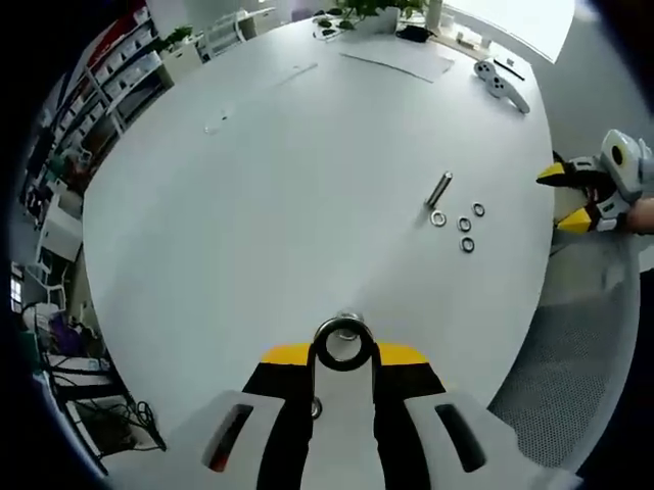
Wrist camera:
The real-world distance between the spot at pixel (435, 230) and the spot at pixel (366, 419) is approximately 22 cm.
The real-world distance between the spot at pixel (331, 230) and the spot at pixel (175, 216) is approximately 24 cm.
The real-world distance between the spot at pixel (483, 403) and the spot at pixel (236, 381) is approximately 28 cm.
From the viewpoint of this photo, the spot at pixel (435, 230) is 23 cm away.
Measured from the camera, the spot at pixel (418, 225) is 23 cm away.
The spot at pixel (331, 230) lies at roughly 23 cm from the camera.
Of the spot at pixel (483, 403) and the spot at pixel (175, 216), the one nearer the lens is the spot at pixel (483, 403).
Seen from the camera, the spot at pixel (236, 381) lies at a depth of 18 cm.
